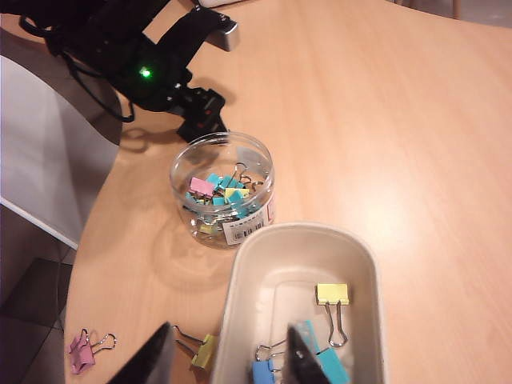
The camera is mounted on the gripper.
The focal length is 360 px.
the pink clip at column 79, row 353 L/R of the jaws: left
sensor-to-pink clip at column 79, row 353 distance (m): 0.30
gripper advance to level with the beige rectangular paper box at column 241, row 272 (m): 0.15
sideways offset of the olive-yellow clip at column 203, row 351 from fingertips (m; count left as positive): 0.04
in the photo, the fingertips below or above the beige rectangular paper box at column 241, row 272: below
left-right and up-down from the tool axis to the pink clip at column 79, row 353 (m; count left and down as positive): (0.14, 0.19)
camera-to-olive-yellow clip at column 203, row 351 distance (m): 0.29
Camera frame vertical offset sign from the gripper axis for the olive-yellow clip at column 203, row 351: down
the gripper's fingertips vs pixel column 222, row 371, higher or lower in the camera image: higher
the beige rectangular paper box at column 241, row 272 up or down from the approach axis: down
